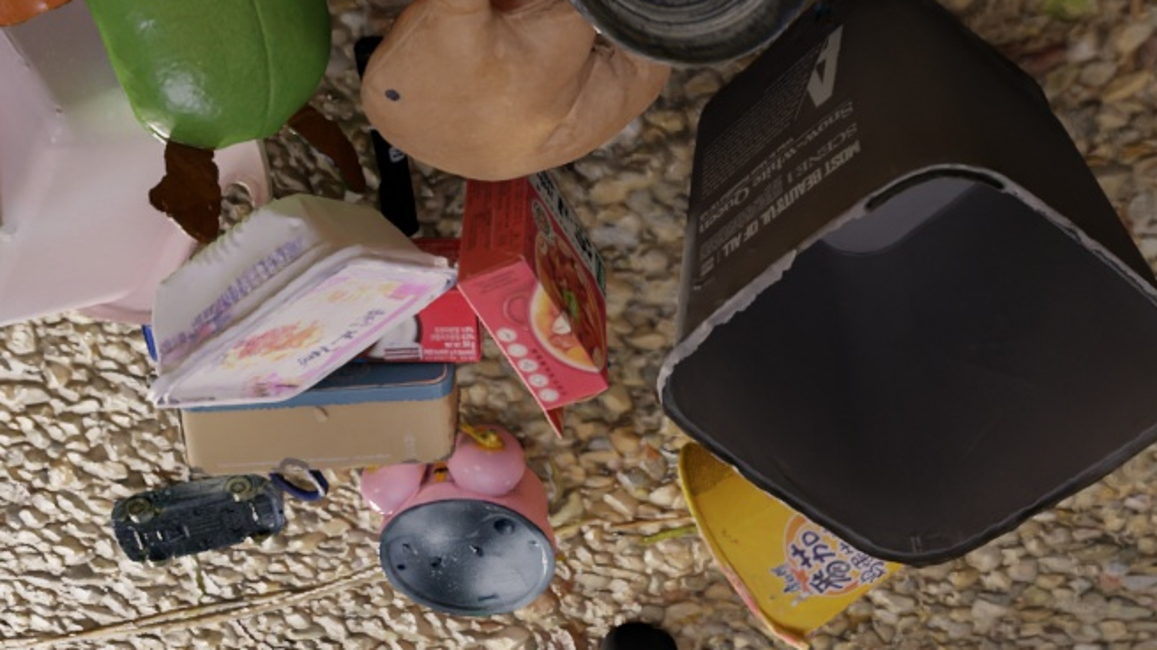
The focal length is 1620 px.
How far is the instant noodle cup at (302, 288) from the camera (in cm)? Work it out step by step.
Edges: (152, 401), (392, 225)
Real size across the view ≈ 15.9 cm
Size in pixels = sqrt((392 - 152)^2 + (401 - 225)^2) = 298 px
Distance = focal length * real size / size in pixels = 1620 * 15.9 / 298 = 86.4 cm
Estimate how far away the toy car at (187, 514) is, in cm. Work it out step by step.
Edges: (114, 535), (282, 496)
Real size across the view ≈ 11.9 cm
Size in pixels = sqrt((282 - 114)^2 + (535 - 496)^2) = 172 px
Distance = focal length * real size / size in pixels = 1620 * 11.9 / 172 = 112.1 cm
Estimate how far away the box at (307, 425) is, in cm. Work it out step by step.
Edges: (181, 434), (458, 403)
Real size across the view ≈ 17.1 cm
Size in pixels = sqrt((458 - 181)^2 + (434 - 403)^2) = 279 px
Distance = focal length * real size / size in pixels = 1620 * 17.1 / 279 = 99.3 cm
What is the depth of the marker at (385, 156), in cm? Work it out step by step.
Edges: (372, 35), (406, 235)
Real size across the view ≈ 11.6 cm
Size in pixels = sqrt((406 - 372)^2 + (235 - 35)^2) = 203 px
Distance = focal length * real size / size in pixels = 1620 * 11.6 / 203 = 92.6 cm
